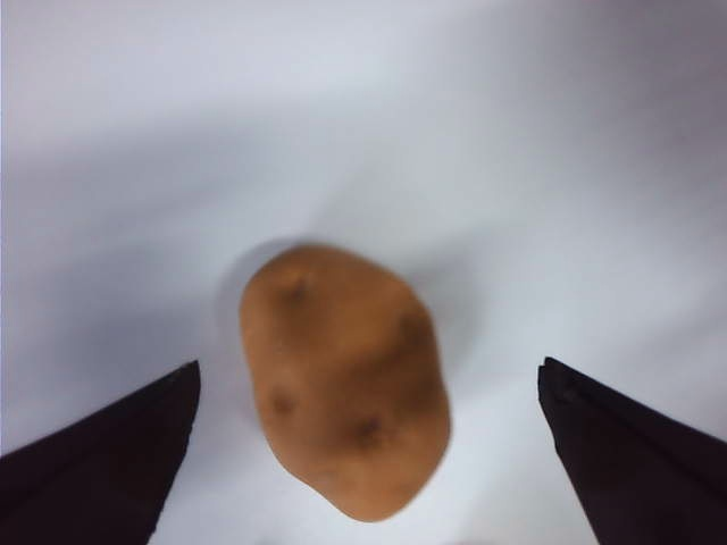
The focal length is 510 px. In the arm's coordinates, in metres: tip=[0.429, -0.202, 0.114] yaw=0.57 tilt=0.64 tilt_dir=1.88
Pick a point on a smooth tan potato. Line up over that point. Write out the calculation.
Smooth tan potato: pixel (341, 380)
Spot straight below the gripper: (355, 382)
Gap right in the image ≈ -0.004 m
Gap up in the image ≈ 0.000 m
Image right, in the arm's axes = (cos(yaw), sin(yaw)) = (cos(0.57), sin(0.57)) = (0.842, 0.540)
Image up, in the arm's axes = (-sin(yaw), cos(yaw)) = (-0.540, 0.842)
Move = gap right × image right + gap up × image up = -0.004 × (0.842, 0.540) + 0.000 × (-0.540, 0.842) = (-0.003, -0.002) m
Goal = tip + move = (0.429, -0.202) + (-0.003, -0.002) = (0.426, -0.204) m
Distance to move = √((-0.003)² + (-0.002)²) = 0.004 m
Lined up already (within 0.02 m)? 0.004 < 0.02, so yes
